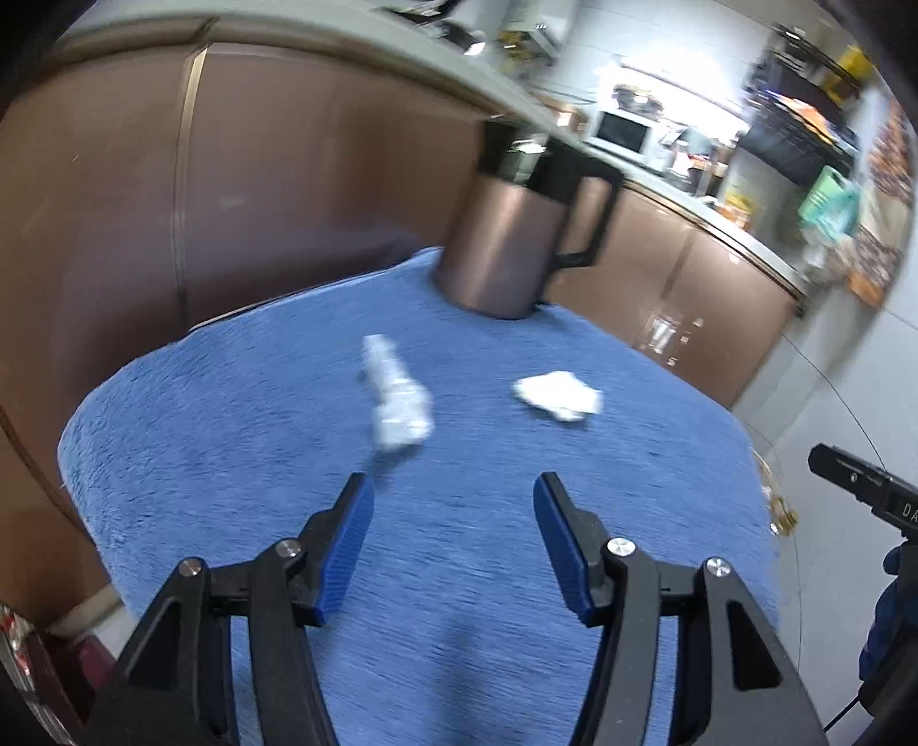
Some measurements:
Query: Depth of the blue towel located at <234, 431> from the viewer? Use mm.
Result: The blue towel located at <234, 431> has a depth from the camera of 196 mm.
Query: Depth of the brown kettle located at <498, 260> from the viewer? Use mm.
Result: The brown kettle located at <498, 260> has a depth from the camera of 397 mm.
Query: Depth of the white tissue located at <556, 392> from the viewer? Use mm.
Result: The white tissue located at <556, 392> has a depth from the camera of 306 mm.
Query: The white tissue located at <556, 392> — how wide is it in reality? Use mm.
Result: The white tissue located at <556, 392> is approximately 70 mm in width.
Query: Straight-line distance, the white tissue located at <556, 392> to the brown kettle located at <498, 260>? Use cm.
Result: The distance from the white tissue located at <556, 392> to the brown kettle located at <498, 260> is 18.3 cm.
